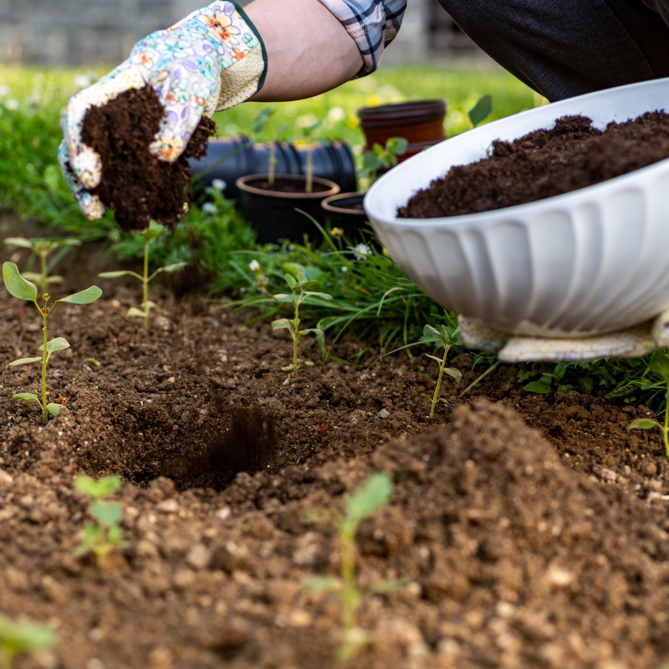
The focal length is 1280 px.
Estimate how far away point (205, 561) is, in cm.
76.3
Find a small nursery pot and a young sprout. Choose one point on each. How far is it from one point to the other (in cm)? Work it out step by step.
Small nursery pot: pixel (283, 206), depth ≈ 134.5 cm
Young sprout: pixel (348, 558), depth ≈ 69.3 cm
Offset across the image ≈ 27.6 cm
Depth offset = 134.5 − 69.3 = 65.2 cm
Straight-line distance = √(offset across the image² + depth offset²) = √(27.6² + 65.2²) = 70.8 cm
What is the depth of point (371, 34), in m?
1.052
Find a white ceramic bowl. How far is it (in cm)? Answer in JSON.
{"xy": [593, 222], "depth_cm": 74.2}
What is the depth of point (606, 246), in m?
0.752
